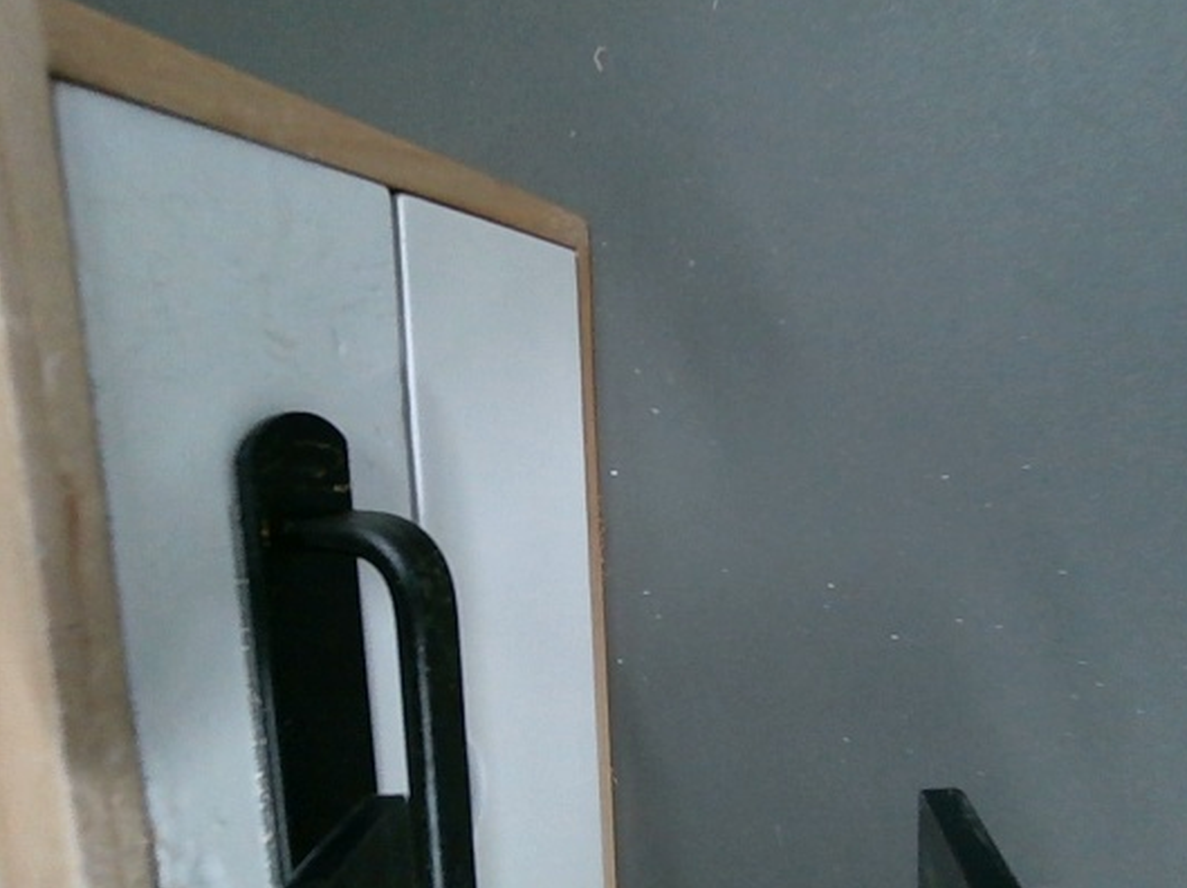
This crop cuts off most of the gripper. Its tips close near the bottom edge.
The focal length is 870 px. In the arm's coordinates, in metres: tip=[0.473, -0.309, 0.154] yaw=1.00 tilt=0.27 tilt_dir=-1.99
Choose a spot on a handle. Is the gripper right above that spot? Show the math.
Handle: pixel (429, 716)
Spot straight below the gripper: (813, 631)
Error right in the picture ~ -0.050 m
Error up in the picture ~ 0.022 m (measured in the arm's xy plane; from this camera angle, the point appears below the landing spot)
Picture right, in the arm's axes = (cos(yaw), sin(yaw)) = (cos(1.00), sin(1.00)) = (0.540, 0.841)
Picture up, in the arm's axes = (-sin(yaw), cos(yaw)) = (-0.841, 0.540)
Move = error right * picture right + error up * picture up = -0.050 * (0.540, 0.841) + 0.022 * (-0.841, 0.540) = (-0.046, -0.030) m
Target = tip + move = (0.473, -0.309) + (-0.046, -0.030) = (0.427, -0.339) m
Distance to move = sqrt((-0.046)**2 + (-0.030)**2) = 0.055 m
Lined up (within 0.02 m)? 0.055 >= 0.02, so no
